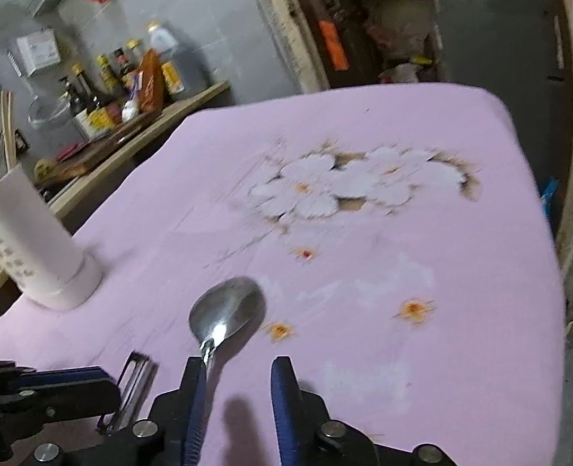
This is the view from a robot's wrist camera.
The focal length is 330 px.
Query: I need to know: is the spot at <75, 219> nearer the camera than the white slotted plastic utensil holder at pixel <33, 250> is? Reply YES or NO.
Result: NO.
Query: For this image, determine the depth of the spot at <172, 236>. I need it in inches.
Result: 10.5in from the camera.
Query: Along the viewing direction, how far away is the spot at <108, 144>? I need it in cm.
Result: Somewhere near 59.0cm.
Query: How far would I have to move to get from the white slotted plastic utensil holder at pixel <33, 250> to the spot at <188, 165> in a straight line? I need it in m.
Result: They're about 0.219m apart.
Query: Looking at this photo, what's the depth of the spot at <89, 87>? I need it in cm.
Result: It's about 78.8cm away.
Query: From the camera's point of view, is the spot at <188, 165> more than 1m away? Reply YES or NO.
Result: NO.
